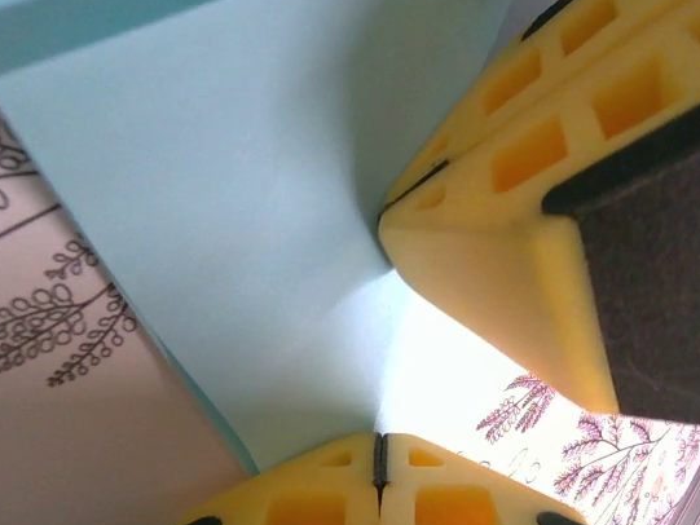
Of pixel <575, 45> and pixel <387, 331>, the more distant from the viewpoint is pixel <387, 331>.
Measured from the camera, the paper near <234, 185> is 0.069m away.
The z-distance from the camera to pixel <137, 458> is 0.067m.
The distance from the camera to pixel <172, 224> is 0.065m.
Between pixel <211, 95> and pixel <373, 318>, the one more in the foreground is pixel <211, 95>.
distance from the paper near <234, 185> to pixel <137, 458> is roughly 0.039m
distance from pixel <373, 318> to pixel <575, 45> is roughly 0.052m
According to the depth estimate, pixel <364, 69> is 0.078m from the camera.
